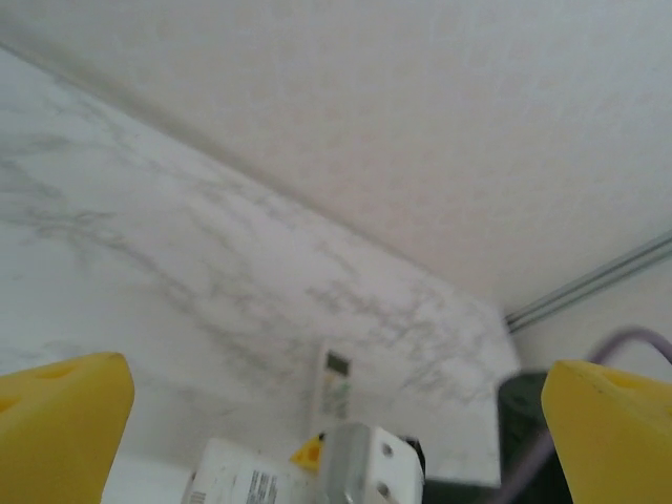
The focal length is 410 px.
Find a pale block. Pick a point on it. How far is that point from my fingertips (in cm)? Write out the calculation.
Where the fingertips would meet: pixel (338, 378), depth ≈ 9.5 cm
Pale block: pixel (368, 462), depth ≈ 21.0 cm
Ahead = object depth − fingertip depth = 21.0 − 9.5 = 11.5 cm
Right of the fingertips ≈ 1.6 cm
Down from the fingertips ≈ 8.0 cm
Distance = √(ahead² + right² + down²) = √(11.5² + 1.6² + 8.0²) = 14.1 cm
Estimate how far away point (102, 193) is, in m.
0.453
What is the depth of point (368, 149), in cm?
61.6
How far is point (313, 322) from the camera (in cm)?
55.2
